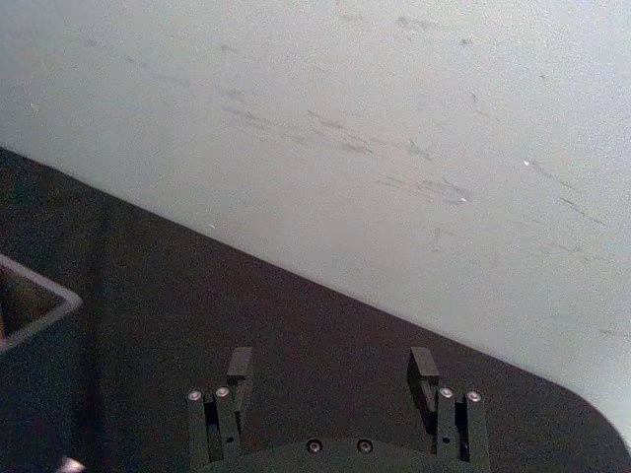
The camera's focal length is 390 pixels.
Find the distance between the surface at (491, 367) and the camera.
41.3cm.

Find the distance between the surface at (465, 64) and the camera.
33.7cm.

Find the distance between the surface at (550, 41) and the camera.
31.2cm.

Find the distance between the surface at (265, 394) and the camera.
31.1cm.

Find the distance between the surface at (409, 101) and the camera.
36.4cm.

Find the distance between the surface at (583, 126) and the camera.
32.7cm.

